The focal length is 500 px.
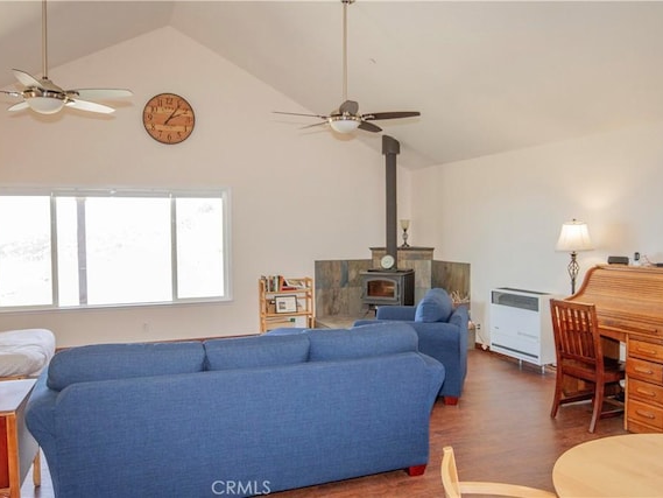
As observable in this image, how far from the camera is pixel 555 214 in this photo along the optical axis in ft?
18.0

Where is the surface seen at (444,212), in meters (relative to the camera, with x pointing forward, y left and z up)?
(7.49, -1.70, 0.54)

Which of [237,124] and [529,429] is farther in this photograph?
[237,124]

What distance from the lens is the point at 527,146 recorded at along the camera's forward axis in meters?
5.85

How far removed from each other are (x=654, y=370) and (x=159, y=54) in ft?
22.2

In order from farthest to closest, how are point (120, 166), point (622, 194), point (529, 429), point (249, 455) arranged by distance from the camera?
point (120, 166)
point (622, 194)
point (529, 429)
point (249, 455)

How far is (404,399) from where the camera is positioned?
3.04 meters

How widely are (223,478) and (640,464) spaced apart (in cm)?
203

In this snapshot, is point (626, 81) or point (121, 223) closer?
point (626, 81)

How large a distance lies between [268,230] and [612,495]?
6406 millimetres

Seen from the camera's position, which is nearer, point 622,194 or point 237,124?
point 622,194

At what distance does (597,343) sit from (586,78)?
2246 mm

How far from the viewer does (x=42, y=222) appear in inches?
260

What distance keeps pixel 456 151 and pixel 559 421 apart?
393 centimetres

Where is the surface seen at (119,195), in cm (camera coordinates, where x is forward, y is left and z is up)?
(688, 289, 73)

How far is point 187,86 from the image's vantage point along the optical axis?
7.06 meters

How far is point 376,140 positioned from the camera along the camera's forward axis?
308 inches

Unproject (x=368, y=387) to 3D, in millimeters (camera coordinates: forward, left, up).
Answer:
(2958, -221, -819)

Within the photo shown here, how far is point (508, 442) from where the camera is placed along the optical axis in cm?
365

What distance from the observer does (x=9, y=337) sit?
4.99 m

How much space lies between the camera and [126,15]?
19.4 ft

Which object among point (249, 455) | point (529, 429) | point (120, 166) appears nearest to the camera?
point (249, 455)

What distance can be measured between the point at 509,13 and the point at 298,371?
10.3 ft
